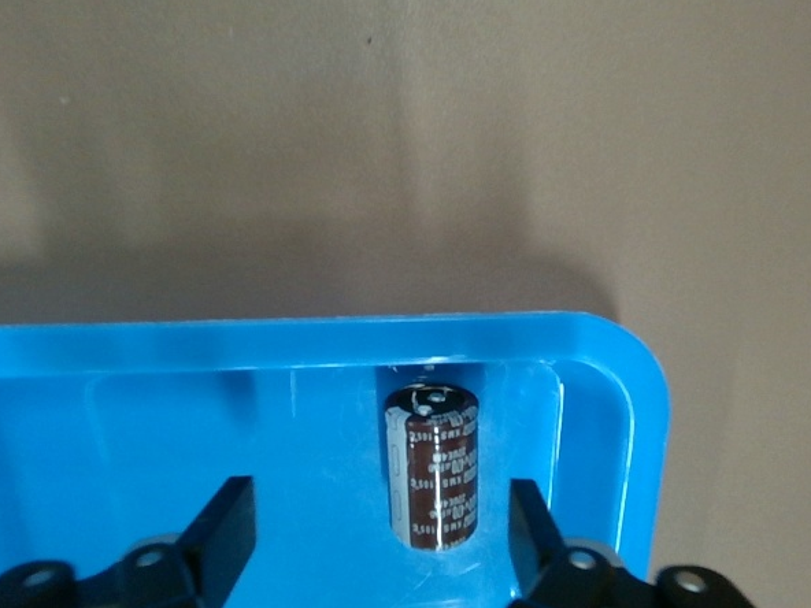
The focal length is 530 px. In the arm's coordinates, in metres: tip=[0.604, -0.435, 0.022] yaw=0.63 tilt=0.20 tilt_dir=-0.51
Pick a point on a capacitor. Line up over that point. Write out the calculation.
Capacitor: pixel (437, 463)
Going straight down, the gripper lands at: (378, 470)
Offset right in the image ≈ 0.019 m
Offset up in the image ≈ 0.019 m
Image right, in the arm's axes = (cos(yaw), sin(yaw)) = (cos(0.63), sin(0.63)) = (0.808, 0.589)
Image up, in the arm's axes = (-sin(yaw), cos(yaw)) = (-0.589, 0.808)
Move = offset right * image right + offset up * image up = 0.019 * (0.808, 0.589) + 0.019 * (-0.589, 0.808) = (0.004, 0.027) m
Target = tip + move = (0.604, -0.435) + (0.004, 0.027) = (0.608, -0.408) m
Length of the move = sqrt(0.004^2 + 0.027^2) = 0.027 m
Lined up before the move (within 0.02 m)? 0.027 >= 0.02, so no
